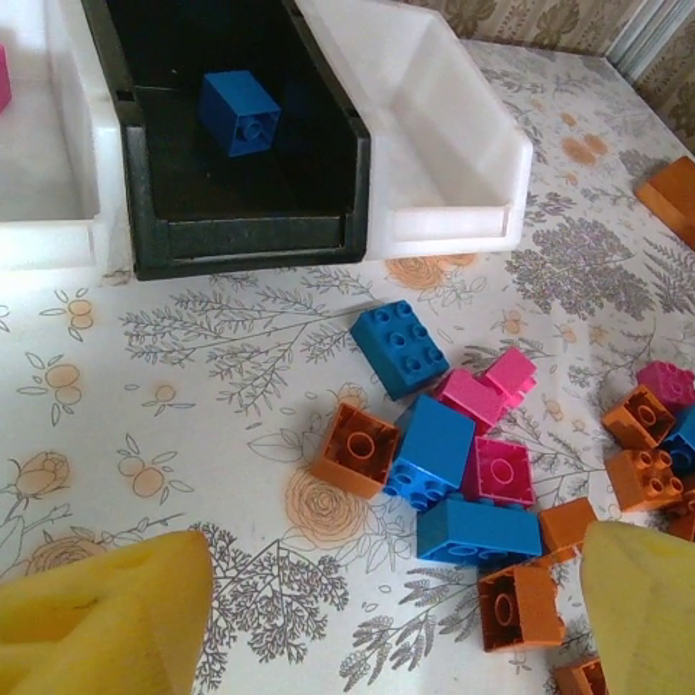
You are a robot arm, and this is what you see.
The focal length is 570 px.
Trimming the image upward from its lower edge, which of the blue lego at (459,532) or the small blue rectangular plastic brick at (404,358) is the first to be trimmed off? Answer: the blue lego
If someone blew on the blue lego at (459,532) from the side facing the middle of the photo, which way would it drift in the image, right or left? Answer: right
